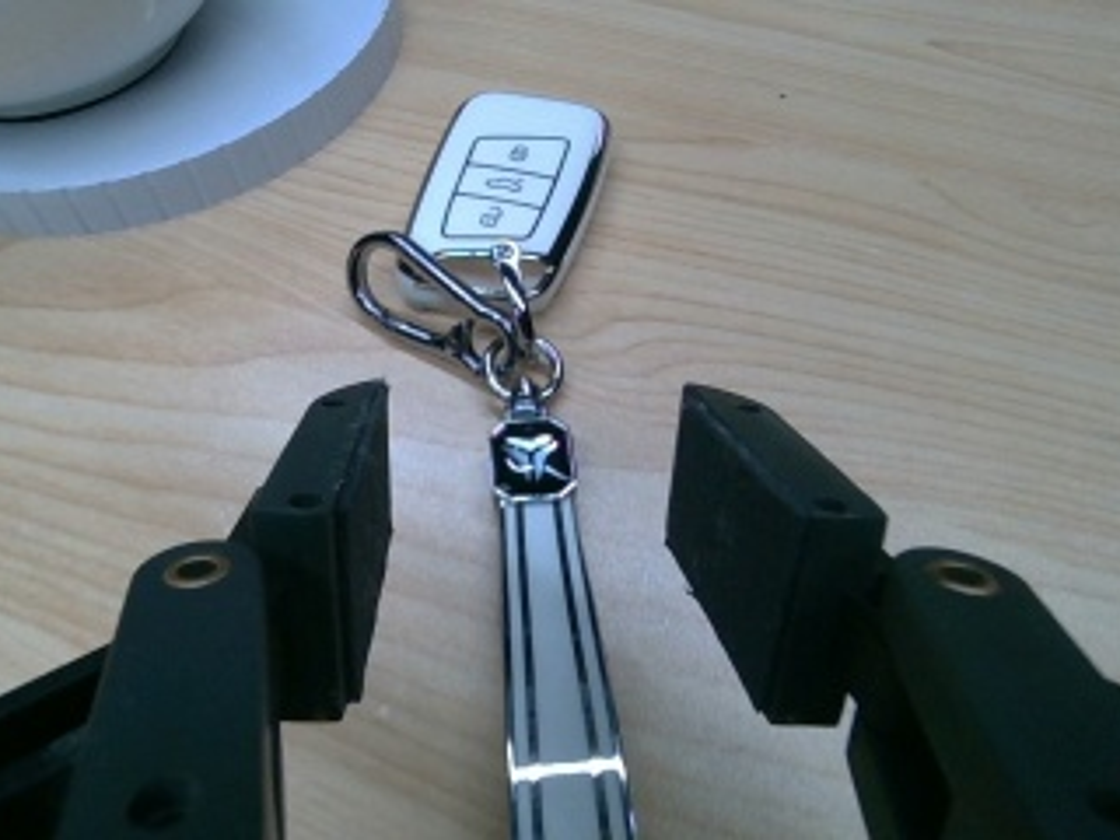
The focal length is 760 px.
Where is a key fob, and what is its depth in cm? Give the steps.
Pixel: (512, 187)
Edge pixels: (436, 163), (585, 223)
Size in the image = √((585 − 436)² + (223 − 163)²) = 161 px
Physical size ≈ 3.8 cm
Depth = focal length × physical size ÷ size in the image = 760 × 3.8 ÷ 161 = 17.9 cm
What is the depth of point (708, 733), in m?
0.127
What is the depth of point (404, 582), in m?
0.143
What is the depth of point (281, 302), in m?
0.182
